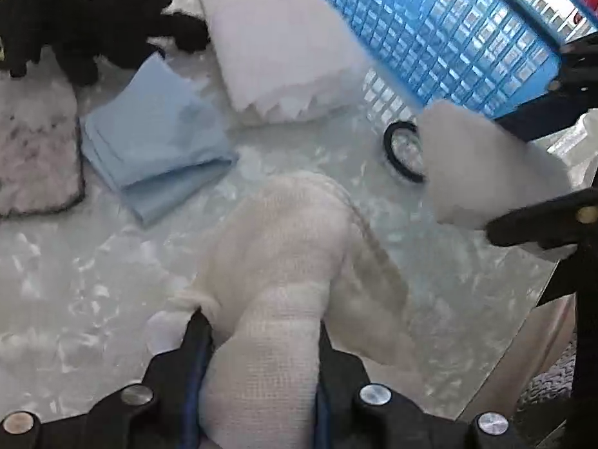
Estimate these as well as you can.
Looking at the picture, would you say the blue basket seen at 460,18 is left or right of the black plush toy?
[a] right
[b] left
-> [a] right
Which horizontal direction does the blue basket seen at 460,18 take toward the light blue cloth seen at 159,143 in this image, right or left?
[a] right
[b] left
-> [b] left
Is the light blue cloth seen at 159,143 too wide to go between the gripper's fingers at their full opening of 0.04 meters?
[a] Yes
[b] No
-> [a] Yes
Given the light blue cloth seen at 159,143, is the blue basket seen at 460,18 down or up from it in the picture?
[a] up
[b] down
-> [a] up
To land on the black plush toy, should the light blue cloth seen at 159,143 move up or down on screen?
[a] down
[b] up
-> [b] up
